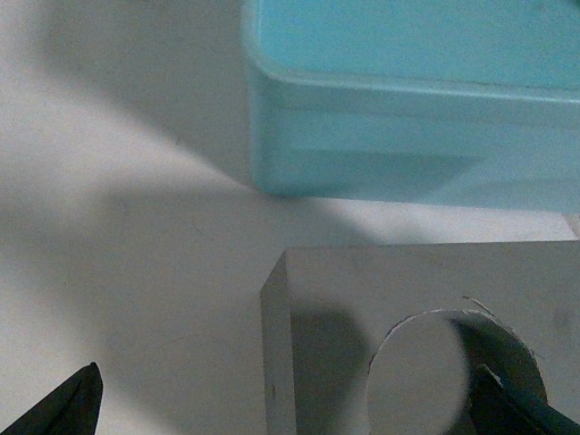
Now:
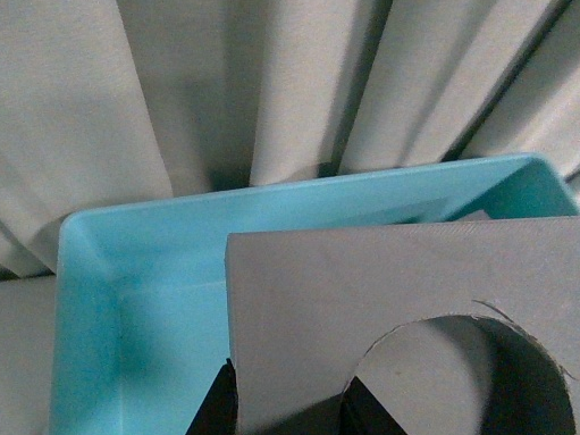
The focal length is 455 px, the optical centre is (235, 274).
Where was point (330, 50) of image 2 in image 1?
out of view
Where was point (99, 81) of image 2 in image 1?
out of view
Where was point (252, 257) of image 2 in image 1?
moved
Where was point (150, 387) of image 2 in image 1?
out of view
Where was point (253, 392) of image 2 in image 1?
moved
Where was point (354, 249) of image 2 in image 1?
moved
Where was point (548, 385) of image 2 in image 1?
on the gripper
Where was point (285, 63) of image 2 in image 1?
out of view
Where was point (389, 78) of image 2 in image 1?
out of view
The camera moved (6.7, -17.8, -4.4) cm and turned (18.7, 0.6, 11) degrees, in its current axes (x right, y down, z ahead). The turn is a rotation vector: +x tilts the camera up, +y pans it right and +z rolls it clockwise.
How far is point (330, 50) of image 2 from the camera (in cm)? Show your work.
In image 1: out of view, so can't triangulate
Depth by eye ≈ 21.4 cm
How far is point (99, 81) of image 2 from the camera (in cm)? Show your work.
In image 1: out of view, so can't triangulate
Depth by eye ≈ 20.4 cm
